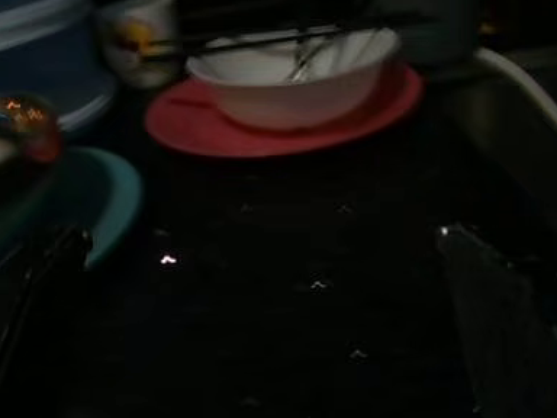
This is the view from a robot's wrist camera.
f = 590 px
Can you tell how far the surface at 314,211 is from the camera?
roughly 35.9 centimeters
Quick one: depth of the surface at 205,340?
roughly 27.3 centimeters
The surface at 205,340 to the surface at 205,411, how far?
roughly 4.0 centimeters
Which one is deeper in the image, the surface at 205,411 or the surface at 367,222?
the surface at 367,222
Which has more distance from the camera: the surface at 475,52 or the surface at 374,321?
the surface at 475,52
